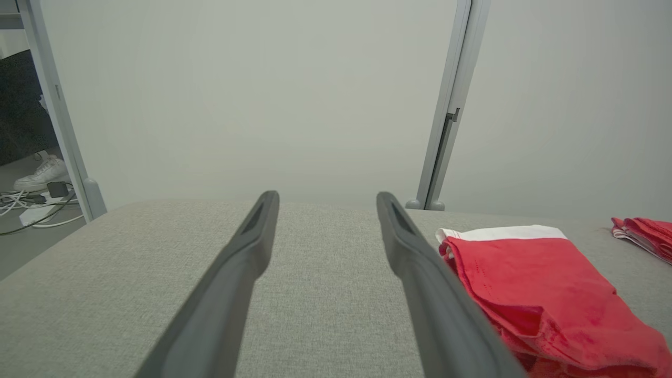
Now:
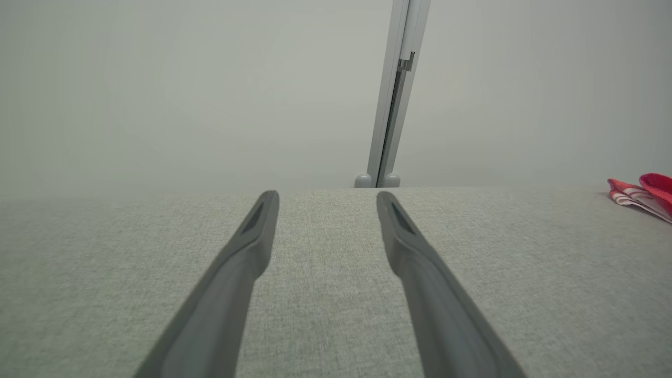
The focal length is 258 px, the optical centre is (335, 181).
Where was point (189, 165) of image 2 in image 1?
[283, 183]
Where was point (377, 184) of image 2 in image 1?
[424, 208]
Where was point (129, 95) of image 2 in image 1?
[253, 133]
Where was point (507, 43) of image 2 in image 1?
[541, 101]
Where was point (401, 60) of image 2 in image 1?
[448, 113]
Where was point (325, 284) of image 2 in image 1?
hidden
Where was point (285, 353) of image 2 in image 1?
[374, 276]
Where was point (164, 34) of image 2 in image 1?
[282, 96]
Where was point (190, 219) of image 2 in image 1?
[312, 217]
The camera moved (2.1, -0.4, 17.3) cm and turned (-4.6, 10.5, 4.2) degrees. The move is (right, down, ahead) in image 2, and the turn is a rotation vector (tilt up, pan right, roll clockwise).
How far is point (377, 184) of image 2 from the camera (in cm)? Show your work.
Match in image 1: (424, 208)
Lens distortion: small
Corrected for the turn = (424, 208) rotated by (4.6, -10.5, -4.2) degrees = (374, 182)
Shift in x = 374 - 377 = -3 px, too small to triangulate
Depth by eye: about 64.9 cm
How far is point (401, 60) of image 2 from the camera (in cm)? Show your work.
Match in image 1: (448, 113)
Lens distortion: small
Corrected for the turn = (448, 113) rotated by (4.6, -10.5, -4.2) degrees = (392, 89)
Shift in y = 89 - 60 = 29 px
Pixels from centre = 89 - 181 = -92 px
Depth = (focal length * move down - pixels from centre * move ahead) / shift = (258 * (-0.4) - (-92) * 17.3) / 29 = (-103.2 - (-1591.6)) / 29 = 1488.4 / 29 = 51.3 cm
